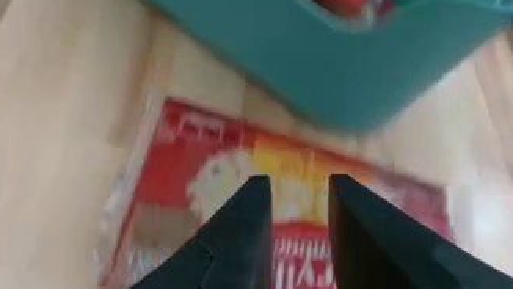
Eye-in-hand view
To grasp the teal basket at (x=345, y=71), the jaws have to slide right.
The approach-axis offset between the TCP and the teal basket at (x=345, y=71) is 14.5cm.
